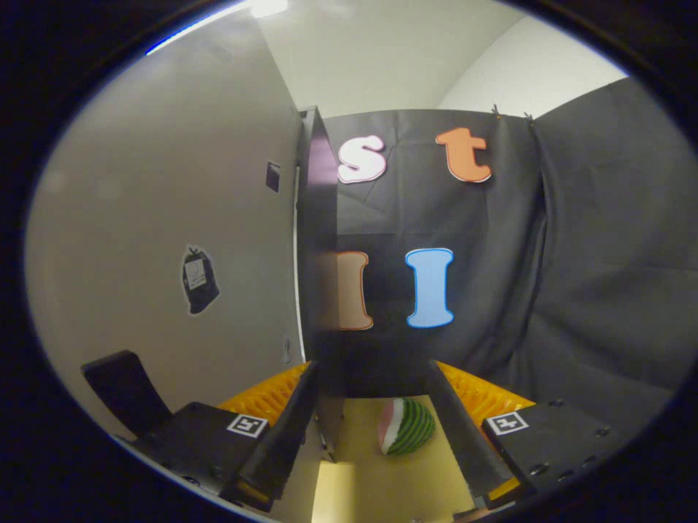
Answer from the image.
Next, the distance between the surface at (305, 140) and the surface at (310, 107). 0.093m or so.
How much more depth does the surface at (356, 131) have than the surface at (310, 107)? I'd say 0.448m.
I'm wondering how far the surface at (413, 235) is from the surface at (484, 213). They're about 0.276m apart.
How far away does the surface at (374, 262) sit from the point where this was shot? I'd estimate 0.788m.
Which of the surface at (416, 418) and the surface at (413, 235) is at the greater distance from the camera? Looks like the surface at (413, 235).
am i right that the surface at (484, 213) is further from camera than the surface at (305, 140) yes
